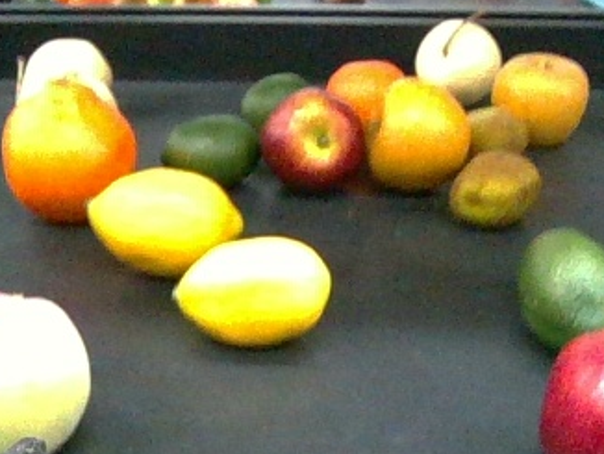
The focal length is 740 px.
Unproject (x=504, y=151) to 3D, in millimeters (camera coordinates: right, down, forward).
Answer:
(153, -56, 565)

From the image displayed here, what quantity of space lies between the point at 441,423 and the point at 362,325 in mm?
92

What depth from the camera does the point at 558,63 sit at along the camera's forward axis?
69.4 cm

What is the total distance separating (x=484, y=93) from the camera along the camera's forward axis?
0.766m

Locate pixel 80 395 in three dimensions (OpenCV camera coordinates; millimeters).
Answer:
(-95, 73, 311)

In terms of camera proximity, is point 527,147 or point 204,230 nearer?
point 204,230

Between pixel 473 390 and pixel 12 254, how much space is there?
1.053 feet

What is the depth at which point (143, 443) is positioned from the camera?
327mm

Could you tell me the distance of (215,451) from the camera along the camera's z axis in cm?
32.5

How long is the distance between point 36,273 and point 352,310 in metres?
0.207

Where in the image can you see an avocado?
(569, 284)

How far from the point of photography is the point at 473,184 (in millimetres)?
536

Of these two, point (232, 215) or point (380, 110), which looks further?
point (380, 110)

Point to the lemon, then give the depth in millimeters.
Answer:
[254,290], 382 millimeters

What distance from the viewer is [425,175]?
1.901 ft

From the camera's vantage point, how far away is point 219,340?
397 millimetres

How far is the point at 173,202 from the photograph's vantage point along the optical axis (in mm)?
452

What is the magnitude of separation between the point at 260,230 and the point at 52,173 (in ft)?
0.483
